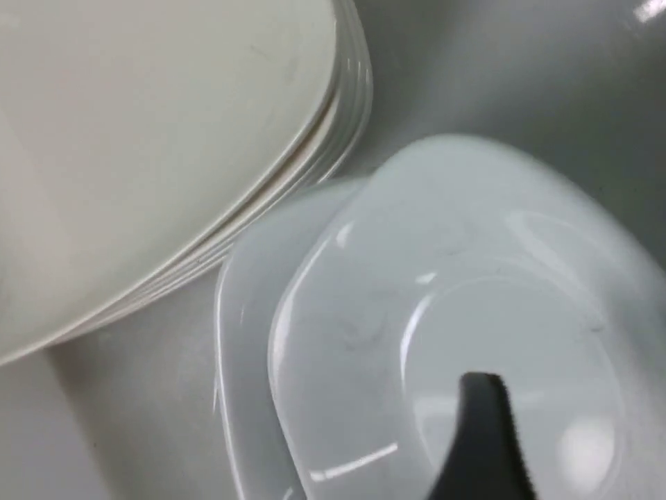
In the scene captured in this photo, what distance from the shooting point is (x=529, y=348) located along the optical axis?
161 mm

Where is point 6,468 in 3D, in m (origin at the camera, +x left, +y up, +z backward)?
(0.143, -0.096, -0.286)

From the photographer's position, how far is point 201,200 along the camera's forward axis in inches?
9.10

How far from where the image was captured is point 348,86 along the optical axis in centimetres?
19.6

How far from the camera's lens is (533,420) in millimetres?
161

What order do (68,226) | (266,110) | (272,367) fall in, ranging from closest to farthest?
(272,367), (266,110), (68,226)

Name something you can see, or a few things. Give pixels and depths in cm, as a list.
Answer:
- top dish [489, 278]: 16.4 cm

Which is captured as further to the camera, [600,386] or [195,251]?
[195,251]

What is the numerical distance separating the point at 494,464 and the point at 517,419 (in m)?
0.083

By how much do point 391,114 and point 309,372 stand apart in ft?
0.348

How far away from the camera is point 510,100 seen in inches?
8.55

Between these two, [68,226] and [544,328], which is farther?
[68,226]

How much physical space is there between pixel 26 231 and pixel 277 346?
157mm

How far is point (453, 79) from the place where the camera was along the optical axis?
22.6cm

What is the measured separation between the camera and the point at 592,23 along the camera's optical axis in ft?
0.666

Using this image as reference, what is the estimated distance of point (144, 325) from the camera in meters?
0.296

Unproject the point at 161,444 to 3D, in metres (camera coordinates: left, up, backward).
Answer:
(0.078, -0.090, -0.296)

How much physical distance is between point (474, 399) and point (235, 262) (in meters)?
0.101
